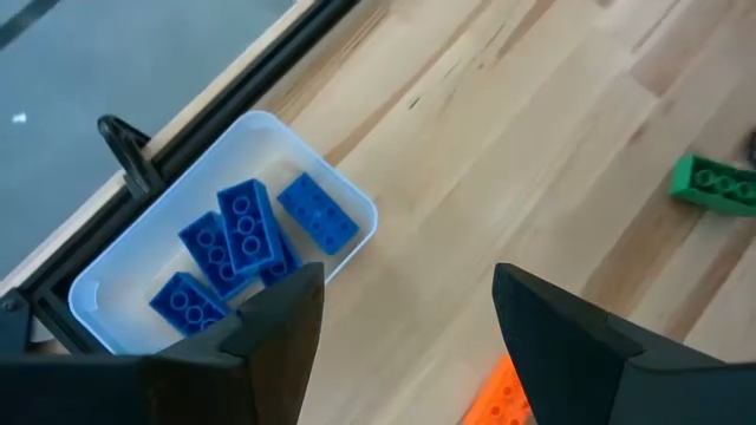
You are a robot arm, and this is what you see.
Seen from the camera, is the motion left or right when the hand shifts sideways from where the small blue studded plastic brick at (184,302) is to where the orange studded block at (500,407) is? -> right
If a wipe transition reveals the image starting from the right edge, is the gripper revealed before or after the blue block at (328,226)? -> before
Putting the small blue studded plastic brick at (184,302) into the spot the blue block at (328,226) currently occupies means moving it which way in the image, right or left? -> right
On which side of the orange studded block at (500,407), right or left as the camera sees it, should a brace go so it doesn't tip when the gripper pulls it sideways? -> left
